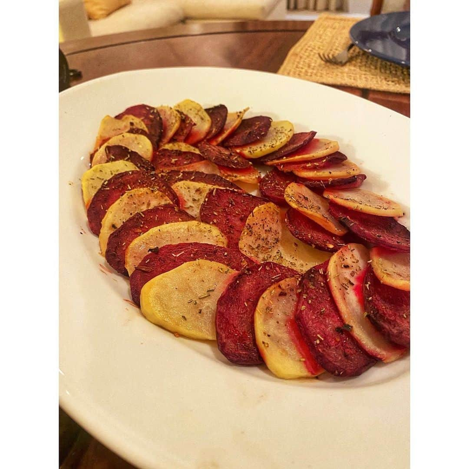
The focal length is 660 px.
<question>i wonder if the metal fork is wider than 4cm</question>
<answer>no</answer>
